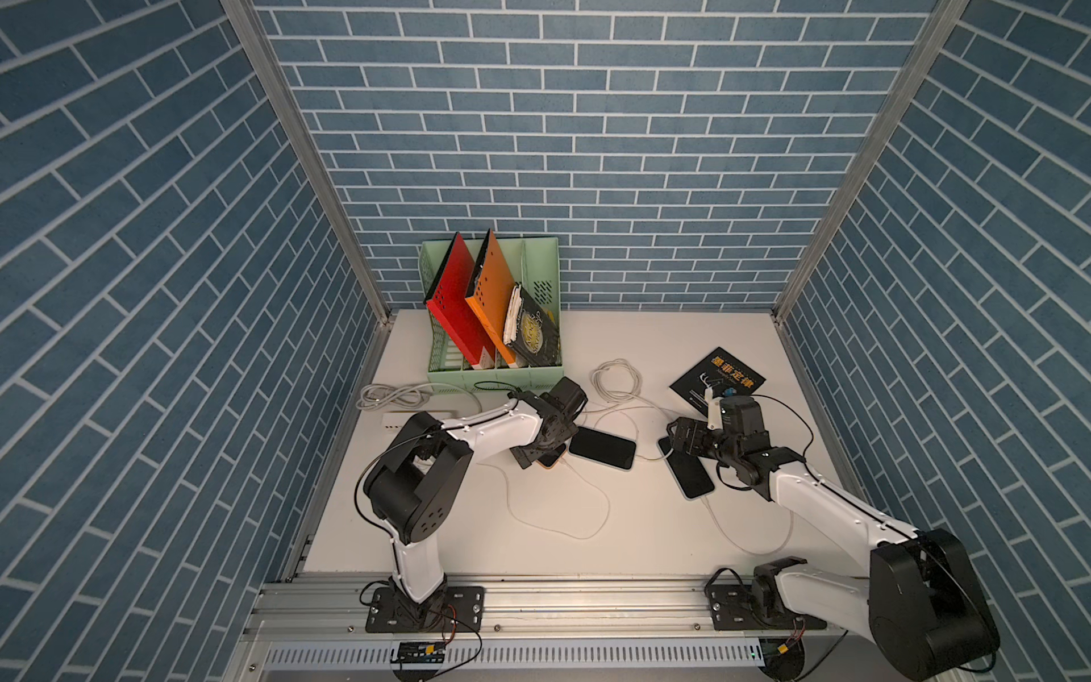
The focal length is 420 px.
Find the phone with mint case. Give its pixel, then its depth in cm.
(611, 448), 95.1 cm
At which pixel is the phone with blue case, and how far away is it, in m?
(688, 472), 0.916 m
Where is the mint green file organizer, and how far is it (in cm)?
(534, 264), 106.8 cm
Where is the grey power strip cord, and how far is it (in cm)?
(373, 395), 101.6 cm
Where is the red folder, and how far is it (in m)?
(446, 295), 0.864 m
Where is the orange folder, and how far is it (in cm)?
(491, 287), 95.7 cm
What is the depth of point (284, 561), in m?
0.841
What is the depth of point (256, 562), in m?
0.761
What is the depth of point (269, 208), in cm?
79.2
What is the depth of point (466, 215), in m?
1.027
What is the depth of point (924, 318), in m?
0.777
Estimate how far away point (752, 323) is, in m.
1.240
